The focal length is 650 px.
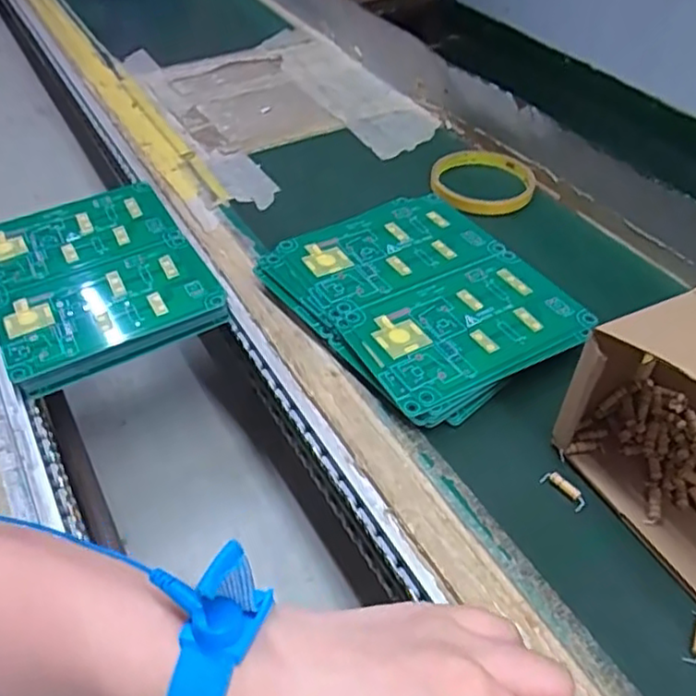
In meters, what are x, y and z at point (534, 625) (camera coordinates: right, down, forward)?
(0.083, 0.123, 0.289)

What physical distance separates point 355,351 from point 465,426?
0.08 m

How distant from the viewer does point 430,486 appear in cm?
33.6

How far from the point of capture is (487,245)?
1.470ft

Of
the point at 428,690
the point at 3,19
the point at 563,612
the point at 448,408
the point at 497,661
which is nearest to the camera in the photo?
the point at 428,690

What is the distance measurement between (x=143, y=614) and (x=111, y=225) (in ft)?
1.10

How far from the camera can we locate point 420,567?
31.4 cm

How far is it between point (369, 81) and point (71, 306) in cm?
41.2

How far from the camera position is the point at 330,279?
1.372 feet

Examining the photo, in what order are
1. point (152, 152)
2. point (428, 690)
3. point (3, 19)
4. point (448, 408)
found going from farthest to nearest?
point (3, 19)
point (152, 152)
point (448, 408)
point (428, 690)

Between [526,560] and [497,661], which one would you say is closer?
[497,661]

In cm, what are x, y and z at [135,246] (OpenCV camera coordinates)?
(-15.5, -7.3, 47.3)

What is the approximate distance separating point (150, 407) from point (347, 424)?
25.4 centimetres

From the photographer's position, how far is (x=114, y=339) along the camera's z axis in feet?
1.35

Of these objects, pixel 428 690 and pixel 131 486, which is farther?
pixel 131 486

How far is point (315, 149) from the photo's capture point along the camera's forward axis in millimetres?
589

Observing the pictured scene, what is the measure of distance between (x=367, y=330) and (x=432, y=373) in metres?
0.05

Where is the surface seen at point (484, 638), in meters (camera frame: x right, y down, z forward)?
(0.051, 0.108, 0.243)

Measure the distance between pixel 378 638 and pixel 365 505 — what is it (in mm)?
110

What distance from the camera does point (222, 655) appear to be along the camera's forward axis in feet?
0.71

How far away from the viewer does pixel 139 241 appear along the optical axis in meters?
0.48

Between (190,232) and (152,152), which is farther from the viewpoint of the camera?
(152,152)

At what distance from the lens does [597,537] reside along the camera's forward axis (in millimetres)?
318
